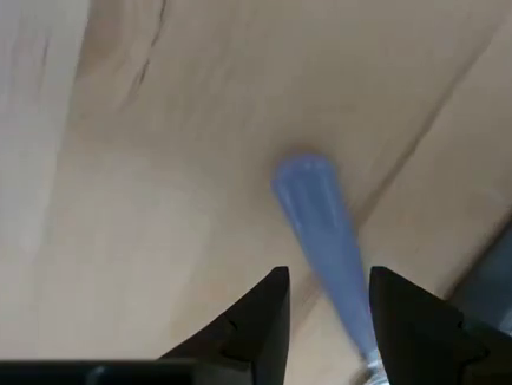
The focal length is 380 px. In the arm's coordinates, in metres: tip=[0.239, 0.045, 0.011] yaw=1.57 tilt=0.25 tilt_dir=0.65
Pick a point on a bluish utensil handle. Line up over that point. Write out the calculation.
Bluish utensil handle: at (306, 183)
Where the gripper would land: (323, 241)
Error right in the image ~ -0.006 m
Error up in the image ~ 0.022 m
Image right, in the arm's axes = (cos(yaw), sin(yaw)) = (cos(1.57), sin(1.57)) = (0.001, 1.000)
Image up, in the arm's axes = (-sin(yaw), cos(yaw)) = (-1.000, 0.001)
Move = error right * image right + error up * image up = -0.006 * (0.001, 1.000) + 0.022 * (-1.000, 0.001) = (-0.022, -0.006) m
Goal = tip + move = (0.239, 0.045) + (-0.022, -0.006) = (0.217, 0.039) m
Distance to move = sqrt((-0.022)**2 + (-0.006)**2) = 0.023 m
Already lined up (within 0.02 m)? 0.023 >= 0.02, so no
